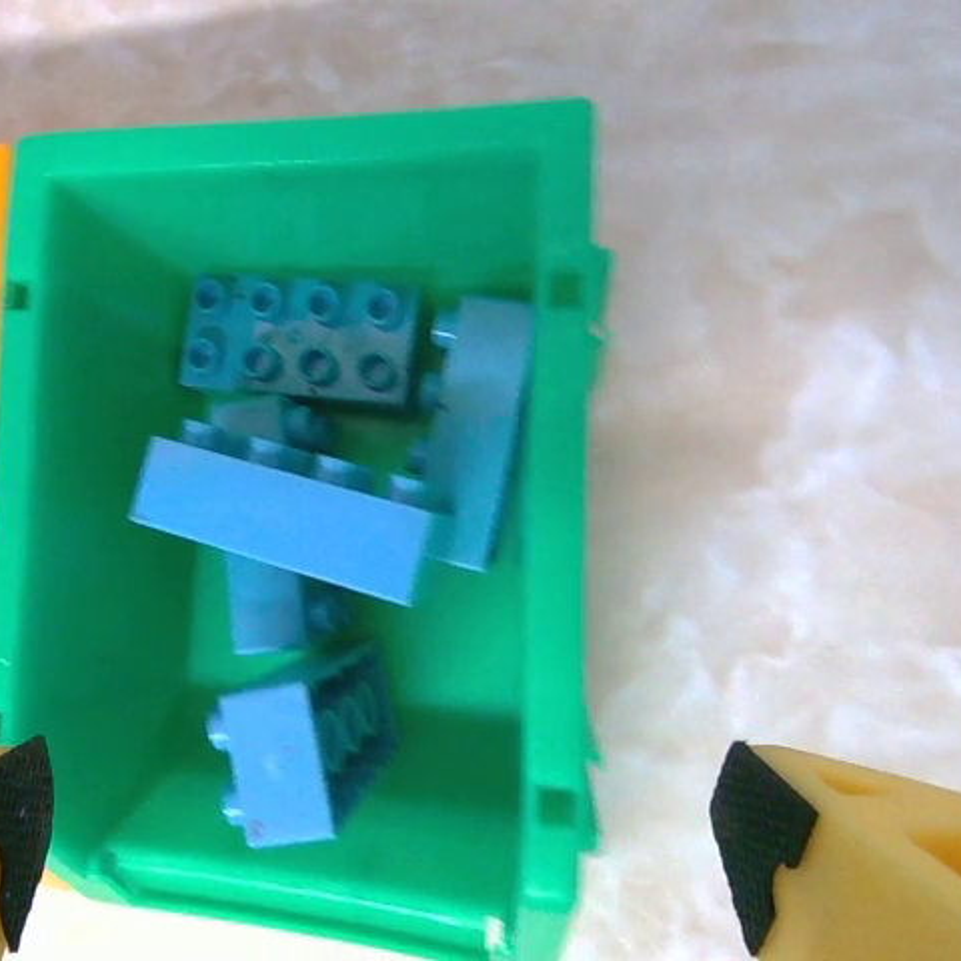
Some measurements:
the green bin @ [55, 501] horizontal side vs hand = left
